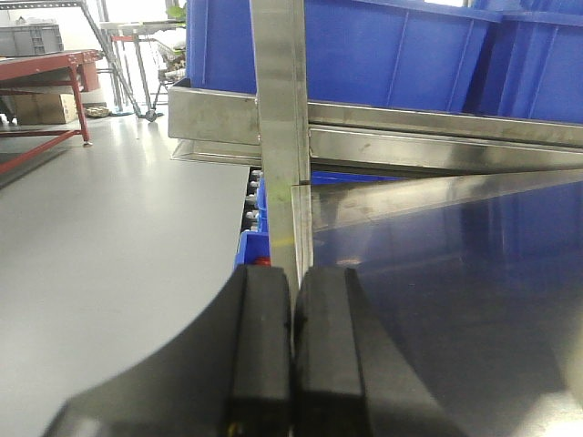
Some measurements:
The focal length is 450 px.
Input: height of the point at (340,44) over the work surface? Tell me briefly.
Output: The point at (340,44) is 15.8 centimetres above the work surface.
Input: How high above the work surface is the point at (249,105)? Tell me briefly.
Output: The point at (249,105) is 9.0 centimetres above the work surface.
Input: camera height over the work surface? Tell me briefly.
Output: The lens's height over the work surface is 21.4 centimetres.
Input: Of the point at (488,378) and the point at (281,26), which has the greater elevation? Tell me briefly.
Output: The one that's higher is the point at (281,26).
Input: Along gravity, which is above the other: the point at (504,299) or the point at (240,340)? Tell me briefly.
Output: The one that's higher is the point at (240,340).
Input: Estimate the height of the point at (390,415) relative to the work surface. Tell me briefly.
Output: Measured up from the work surface, the point at (390,415) is at 16.0 centimetres.
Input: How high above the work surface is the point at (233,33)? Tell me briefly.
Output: Measured up from the work surface, the point at (233,33) is at 17.4 centimetres.
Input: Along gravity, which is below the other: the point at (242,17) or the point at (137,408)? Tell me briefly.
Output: Of the point at (242,17) and the point at (137,408), the point at (137,408) is lower.
